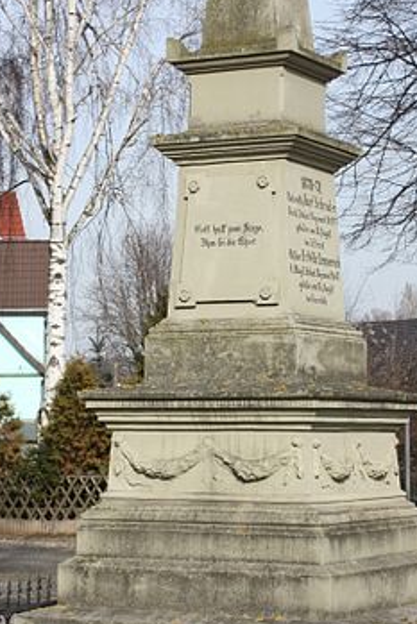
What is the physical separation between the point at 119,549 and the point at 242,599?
2.68 ft

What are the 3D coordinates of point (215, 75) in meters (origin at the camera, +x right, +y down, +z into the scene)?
(0.04, -1.40, 8.70)

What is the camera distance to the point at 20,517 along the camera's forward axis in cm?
2349

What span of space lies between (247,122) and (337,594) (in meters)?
2.81

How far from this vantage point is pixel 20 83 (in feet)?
76.0

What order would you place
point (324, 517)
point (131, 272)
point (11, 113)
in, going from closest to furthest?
point (324, 517)
point (11, 113)
point (131, 272)

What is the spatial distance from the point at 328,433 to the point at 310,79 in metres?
2.25

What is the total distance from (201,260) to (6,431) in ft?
53.9

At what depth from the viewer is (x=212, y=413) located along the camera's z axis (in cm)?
794

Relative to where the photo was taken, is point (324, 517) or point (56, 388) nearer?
point (324, 517)

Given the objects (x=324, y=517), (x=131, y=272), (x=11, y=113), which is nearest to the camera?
(x=324, y=517)

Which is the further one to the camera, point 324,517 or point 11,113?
point 11,113

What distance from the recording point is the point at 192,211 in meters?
8.55

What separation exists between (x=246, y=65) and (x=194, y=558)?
2.90m

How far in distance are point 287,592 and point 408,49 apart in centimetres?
1522

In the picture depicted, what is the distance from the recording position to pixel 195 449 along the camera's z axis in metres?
8.04

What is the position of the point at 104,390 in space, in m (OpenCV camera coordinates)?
(-0.58, 0.44, 8.19)

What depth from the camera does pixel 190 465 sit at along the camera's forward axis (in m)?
8.02

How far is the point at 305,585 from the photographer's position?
742 cm

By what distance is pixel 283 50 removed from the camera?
27.6 ft

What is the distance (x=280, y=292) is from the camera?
8202 mm

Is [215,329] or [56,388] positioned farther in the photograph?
[56,388]

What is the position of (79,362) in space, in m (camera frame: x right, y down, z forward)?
(-2.13, 0.83, 24.07)
